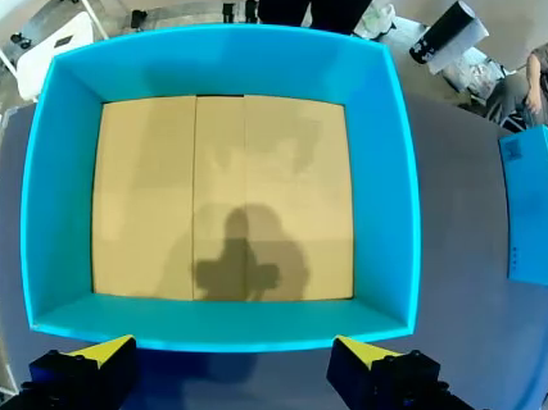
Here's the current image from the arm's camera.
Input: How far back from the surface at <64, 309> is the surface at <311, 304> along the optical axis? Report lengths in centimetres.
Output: 10.6cm.
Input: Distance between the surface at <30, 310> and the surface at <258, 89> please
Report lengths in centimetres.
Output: 37.3cm.
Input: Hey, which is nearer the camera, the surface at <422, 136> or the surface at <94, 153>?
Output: The surface at <94, 153>.
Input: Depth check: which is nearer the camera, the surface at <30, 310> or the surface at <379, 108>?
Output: The surface at <30, 310>.
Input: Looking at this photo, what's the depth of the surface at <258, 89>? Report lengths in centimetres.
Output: 34.4cm.
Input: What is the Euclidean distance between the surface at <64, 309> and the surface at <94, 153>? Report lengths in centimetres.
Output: 21.6cm.
